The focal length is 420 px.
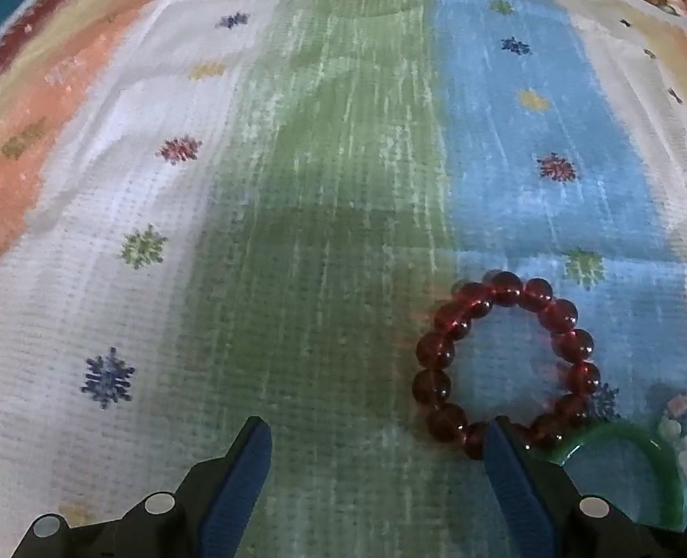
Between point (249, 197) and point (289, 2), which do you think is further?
point (289, 2)

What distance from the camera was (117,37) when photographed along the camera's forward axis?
0.245m

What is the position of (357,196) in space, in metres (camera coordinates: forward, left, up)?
(0.173, -0.006, 0.035)

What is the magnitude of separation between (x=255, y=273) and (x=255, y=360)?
0.034 meters

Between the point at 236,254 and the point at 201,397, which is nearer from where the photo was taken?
the point at 201,397

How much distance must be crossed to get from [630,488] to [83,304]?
231mm

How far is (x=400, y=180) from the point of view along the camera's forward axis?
0.578 ft

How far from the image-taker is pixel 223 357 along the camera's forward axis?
0.141 m

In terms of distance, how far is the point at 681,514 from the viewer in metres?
0.102

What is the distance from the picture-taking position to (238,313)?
0.149 m

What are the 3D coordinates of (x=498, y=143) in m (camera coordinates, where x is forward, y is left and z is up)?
(0.188, -0.075, 0.069)

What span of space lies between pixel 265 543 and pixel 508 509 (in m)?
0.076

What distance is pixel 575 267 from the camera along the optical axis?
0.156 meters

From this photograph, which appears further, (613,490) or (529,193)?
(529,193)

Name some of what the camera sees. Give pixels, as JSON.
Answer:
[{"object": "green bangle", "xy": [632, 456]}]

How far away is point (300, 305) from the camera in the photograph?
0.495 ft

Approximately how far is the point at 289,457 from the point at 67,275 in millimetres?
124

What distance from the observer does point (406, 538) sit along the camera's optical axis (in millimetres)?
113
